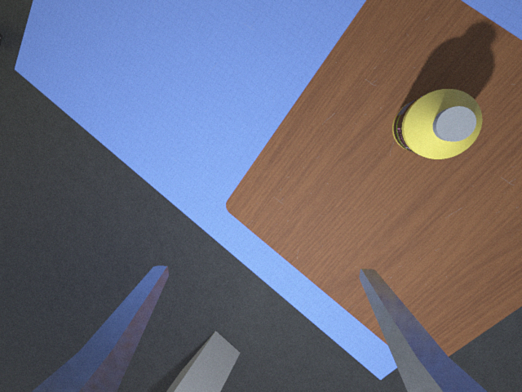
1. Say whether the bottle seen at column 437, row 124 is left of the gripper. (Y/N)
N.
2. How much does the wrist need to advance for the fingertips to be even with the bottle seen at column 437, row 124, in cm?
Approx. 16.0 centimeters.
